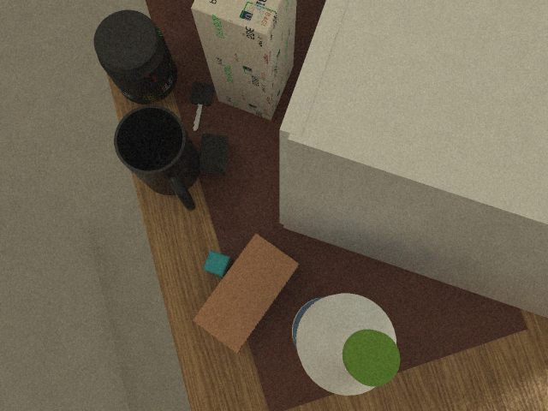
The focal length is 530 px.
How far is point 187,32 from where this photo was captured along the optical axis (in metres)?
0.66

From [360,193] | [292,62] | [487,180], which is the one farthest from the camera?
[292,62]

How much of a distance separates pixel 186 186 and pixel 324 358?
0.988 feet

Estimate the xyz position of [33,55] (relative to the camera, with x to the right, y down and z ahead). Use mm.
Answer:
(-750, -469, 1654)

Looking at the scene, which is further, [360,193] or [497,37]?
[360,193]

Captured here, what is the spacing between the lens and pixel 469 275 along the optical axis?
49.6cm

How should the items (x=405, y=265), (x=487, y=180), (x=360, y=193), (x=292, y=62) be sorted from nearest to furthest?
(x=487, y=180), (x=360, y=193), (x=405, y=265), (x=292, y=62)

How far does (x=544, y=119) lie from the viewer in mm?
285

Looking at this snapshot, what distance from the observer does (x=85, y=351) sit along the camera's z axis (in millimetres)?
1265

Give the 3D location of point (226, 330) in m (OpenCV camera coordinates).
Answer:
(-0.050, 0.132, 0.561)

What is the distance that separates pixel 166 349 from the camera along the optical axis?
1484mm

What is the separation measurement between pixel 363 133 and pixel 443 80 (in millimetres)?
54

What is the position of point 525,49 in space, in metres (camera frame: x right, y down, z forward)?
(0.139, -0.086, 0.292)

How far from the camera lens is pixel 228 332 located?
561 mm

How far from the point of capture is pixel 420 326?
58.8cm

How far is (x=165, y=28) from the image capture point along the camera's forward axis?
65.8cm

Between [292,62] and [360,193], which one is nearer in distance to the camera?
[360,193]

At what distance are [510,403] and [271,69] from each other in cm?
43.7

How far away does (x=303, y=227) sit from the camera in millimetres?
556

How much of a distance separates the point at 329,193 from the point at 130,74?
0.978 ft

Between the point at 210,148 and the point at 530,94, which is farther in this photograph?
the point at 210,148

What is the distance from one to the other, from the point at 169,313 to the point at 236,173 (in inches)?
7.01

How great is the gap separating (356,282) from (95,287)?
106.1cm
